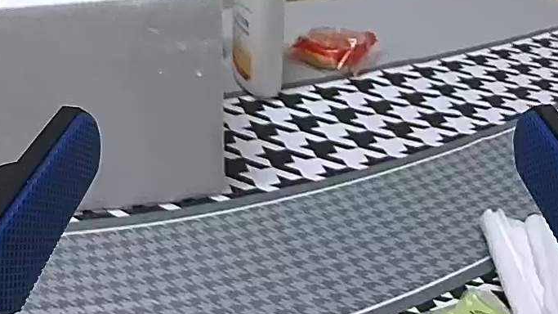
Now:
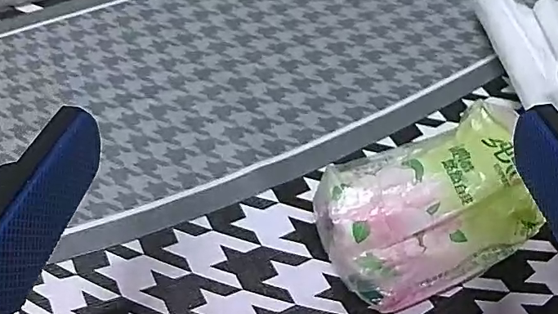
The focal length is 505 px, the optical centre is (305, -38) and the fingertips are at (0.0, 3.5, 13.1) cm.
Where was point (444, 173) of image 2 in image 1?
out of view
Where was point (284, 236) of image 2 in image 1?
out of view
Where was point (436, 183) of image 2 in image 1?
out of view
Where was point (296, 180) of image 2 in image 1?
out of view
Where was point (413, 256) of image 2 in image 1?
out of view
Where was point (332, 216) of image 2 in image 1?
out of view
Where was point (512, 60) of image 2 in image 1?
[500, 263]
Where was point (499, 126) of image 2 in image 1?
[483, 303]
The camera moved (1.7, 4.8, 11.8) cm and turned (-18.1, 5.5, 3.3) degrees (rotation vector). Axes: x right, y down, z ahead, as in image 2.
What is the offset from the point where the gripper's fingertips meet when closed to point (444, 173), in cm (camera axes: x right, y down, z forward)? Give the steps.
Same point in image 1: out of view, so can't triangulate
Depth: about 14.0 cm
Right of the camera: about 4.2 cm
Down from the camera: about 6.4 cm
Offset = (right, down, depth) - fingertips = (4.2, 6.4, 14.0) - (0.0, 3.5, 13.1) = (4.2, 2.9, 0.9) cm
Would closing now pinch that exact spot? no
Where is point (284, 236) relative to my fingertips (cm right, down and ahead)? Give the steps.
Same point in image 1: out of view, so can't triangulate
Depth: about 14.7 cm
Right of the camera: about -0.7 cm
Down from the camera: about 8.9 cm
Offset = (right, down, depth) - fingertips = (-0.7, 8.9, 14.7) - (0.0, 3.5, 13.1) = (-0.7, 5.4, 1.6) cm
Would closing now pinch that exact spot? no
